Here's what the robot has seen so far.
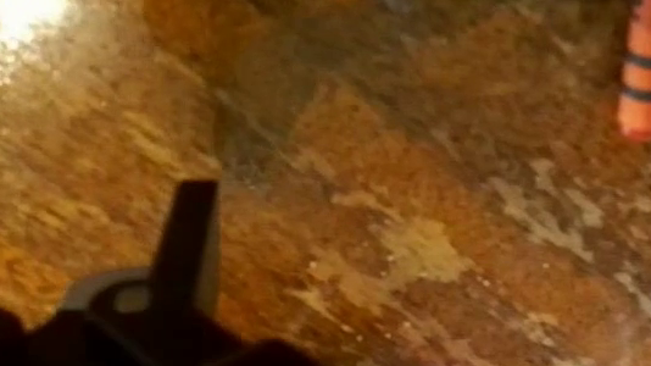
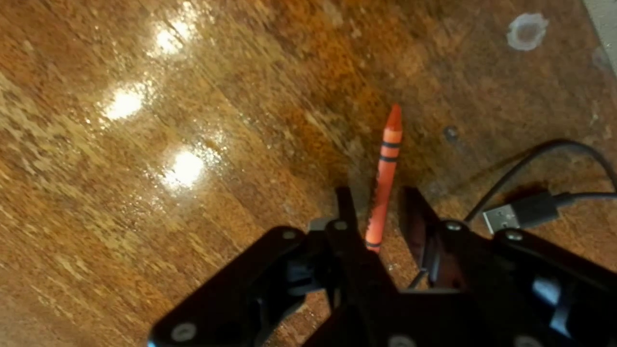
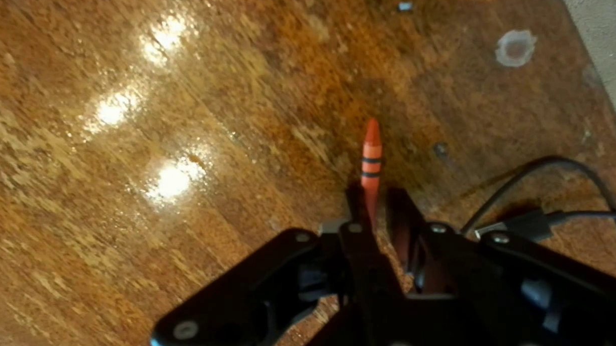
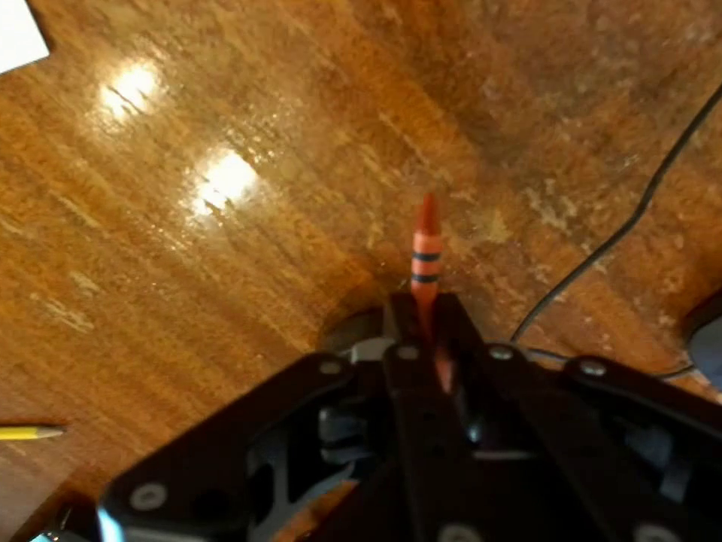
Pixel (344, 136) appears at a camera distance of 22.5 centimetres.
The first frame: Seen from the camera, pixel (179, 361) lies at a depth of 10.2 centimetres.
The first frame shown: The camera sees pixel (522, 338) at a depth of 20.1 centimetres.
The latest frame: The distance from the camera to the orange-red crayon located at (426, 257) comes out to 15.6 centimetres.
